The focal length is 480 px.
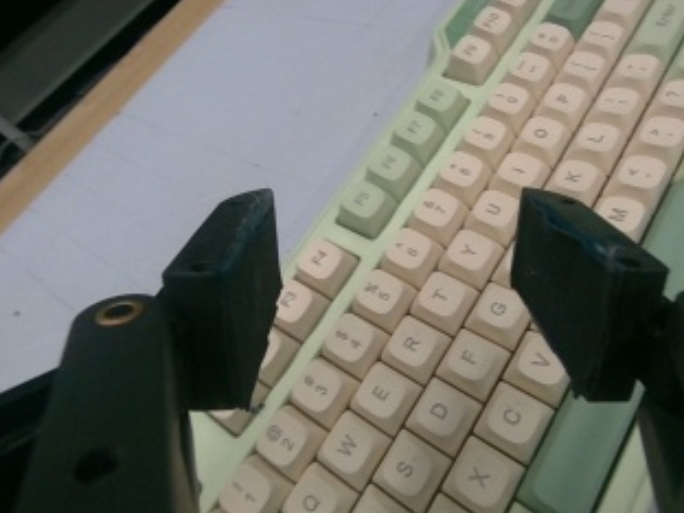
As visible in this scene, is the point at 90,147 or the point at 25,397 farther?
the point at 90,147

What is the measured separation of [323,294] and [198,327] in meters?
0.096

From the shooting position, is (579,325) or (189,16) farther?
(189,16)

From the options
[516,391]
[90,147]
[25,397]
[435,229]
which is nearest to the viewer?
[25,397]

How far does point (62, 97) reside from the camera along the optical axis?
147.8 cm

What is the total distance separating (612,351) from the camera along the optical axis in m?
0.078

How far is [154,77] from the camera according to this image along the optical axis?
1.196ft

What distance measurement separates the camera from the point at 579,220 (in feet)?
0.295

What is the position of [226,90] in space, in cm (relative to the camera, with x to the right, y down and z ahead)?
(-7.6, -11.1, 32.4)

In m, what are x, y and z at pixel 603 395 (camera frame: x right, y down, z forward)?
(0.047, 0.025, 0.081)

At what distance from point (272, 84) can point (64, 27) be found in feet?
4.756

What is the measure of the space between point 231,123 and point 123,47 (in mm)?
1503

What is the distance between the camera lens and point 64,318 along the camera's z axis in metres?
0.267

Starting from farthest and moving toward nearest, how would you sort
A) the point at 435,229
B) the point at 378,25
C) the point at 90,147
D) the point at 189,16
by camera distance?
the point at 189,16, the point at 90,147, the point at 378,25, the point at 435,229

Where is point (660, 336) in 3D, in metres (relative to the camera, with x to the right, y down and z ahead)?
(0.053, 0.013, 0.076)

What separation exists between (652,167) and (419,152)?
0.272 ft

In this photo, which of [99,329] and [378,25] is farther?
[378,25]

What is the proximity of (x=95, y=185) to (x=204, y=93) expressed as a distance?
94 millimetres

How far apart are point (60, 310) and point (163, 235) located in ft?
0.229

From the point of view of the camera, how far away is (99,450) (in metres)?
0.054

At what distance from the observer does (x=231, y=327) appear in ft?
0.266

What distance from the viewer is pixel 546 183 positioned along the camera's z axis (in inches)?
6.69

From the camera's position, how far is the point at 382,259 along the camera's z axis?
17.1cm
